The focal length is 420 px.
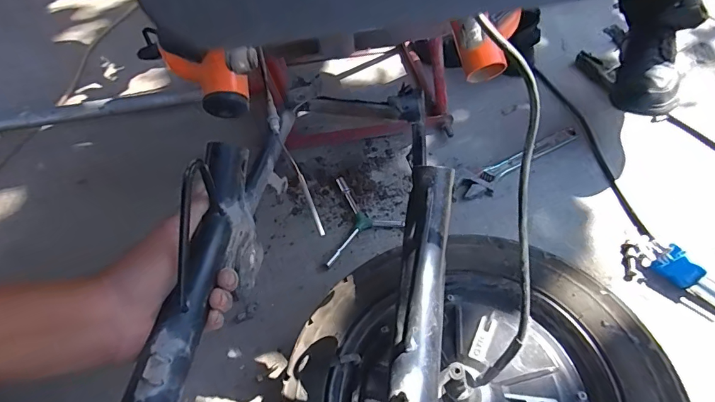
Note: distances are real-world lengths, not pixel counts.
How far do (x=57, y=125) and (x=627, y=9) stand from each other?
1042mm

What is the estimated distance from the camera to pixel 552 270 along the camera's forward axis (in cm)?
44.0

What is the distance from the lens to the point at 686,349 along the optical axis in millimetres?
554

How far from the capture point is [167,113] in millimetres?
802

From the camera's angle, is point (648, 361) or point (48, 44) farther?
point (48, 44)

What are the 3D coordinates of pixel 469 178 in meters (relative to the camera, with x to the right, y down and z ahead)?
(0.191, -0.038, 0.711)

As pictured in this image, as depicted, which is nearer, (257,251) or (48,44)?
(257,251)

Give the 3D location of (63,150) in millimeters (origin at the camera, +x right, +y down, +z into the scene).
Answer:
(-548, -93, 783)

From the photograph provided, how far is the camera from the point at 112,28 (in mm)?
1035

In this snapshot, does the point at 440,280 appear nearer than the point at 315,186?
Yes

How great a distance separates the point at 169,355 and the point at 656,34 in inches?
32.62

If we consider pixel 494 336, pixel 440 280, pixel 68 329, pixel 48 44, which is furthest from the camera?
pixel 48 44

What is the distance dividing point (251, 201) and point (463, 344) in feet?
0.868

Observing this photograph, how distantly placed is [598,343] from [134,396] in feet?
1.293

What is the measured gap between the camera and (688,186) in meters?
0.715

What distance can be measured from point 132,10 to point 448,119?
0.870 metres

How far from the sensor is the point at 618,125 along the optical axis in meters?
0.793

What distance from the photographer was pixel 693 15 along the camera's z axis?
0.676 m

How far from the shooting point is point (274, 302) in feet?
1.970

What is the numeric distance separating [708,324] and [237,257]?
631 millimetres

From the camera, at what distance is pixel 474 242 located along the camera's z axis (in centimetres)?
48.0

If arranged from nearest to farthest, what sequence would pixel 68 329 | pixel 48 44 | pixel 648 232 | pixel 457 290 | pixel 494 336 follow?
pixel 68 329
pixel 494 336
pixel 457 290
pixel 648 232
pixel 48 44

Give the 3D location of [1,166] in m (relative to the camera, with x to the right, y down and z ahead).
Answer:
(-0.646, -0.062, 0.762)
